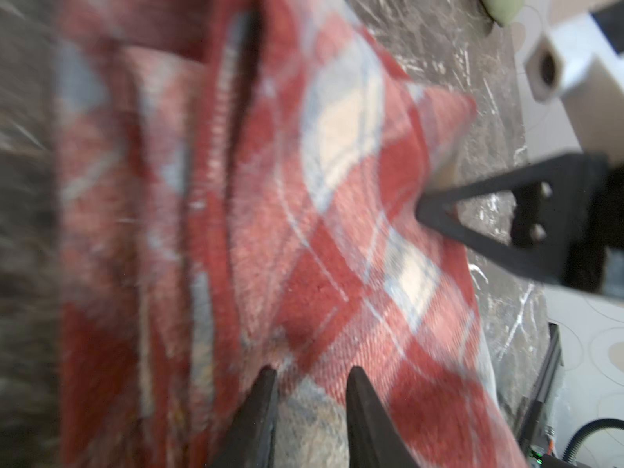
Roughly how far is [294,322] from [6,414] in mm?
80

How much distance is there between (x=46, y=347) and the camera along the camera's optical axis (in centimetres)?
7.1

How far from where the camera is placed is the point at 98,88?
79 mm

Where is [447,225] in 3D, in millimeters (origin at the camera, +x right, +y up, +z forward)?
(82, 5, 161)

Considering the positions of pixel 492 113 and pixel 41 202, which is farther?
pixel 492 113

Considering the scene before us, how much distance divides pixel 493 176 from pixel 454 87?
15.8cm

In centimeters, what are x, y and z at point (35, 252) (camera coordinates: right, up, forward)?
(-7.5, -0.5, 7.1)

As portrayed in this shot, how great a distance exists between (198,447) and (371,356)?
0.271 ft

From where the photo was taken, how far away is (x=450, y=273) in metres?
0.188

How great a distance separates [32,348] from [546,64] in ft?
0.870

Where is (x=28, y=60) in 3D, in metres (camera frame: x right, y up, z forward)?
(-0.078, 0.045, 0.072)

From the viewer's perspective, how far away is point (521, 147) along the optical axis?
426 millimetres

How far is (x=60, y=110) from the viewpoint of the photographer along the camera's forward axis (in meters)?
0.075

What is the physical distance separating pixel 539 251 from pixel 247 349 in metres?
0.153

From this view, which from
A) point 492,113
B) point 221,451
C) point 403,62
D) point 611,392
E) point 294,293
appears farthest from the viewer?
point 611,392

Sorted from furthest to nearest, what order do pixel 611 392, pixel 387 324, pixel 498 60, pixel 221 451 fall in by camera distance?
pixel 611 392
pixel 498 60
pixel 387 324
pixel 221 451

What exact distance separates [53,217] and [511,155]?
0.489m

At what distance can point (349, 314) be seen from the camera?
0.121m

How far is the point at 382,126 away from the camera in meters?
0.135

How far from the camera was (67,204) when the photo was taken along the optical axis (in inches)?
2.92

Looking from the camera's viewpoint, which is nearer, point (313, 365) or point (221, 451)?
point (221, 451)

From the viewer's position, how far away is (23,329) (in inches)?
2.68
